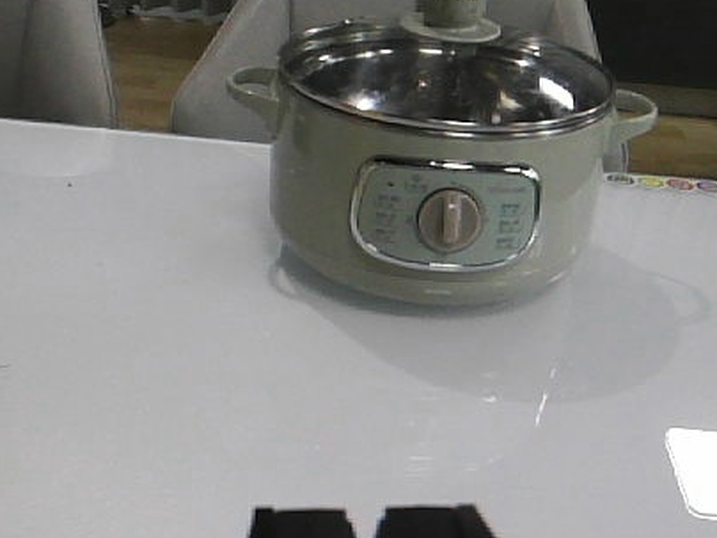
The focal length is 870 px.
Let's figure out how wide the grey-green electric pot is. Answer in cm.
about 25.0 cm
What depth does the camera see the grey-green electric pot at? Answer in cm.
about 52.5 cm
